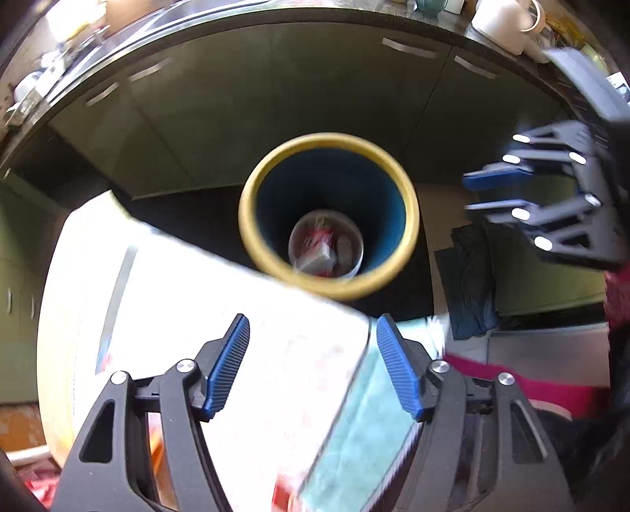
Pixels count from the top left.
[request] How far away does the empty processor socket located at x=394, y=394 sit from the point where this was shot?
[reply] I can't tell, because I don't see any empty processor socket.
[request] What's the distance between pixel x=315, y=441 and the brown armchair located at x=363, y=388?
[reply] I'd need a view that shows the brown armchair, and this one doesn't.
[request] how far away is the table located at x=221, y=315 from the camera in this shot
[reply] 21.9 cm
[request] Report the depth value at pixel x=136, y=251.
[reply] 23.5 cm
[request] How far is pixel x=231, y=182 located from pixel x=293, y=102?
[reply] 49.7 cm
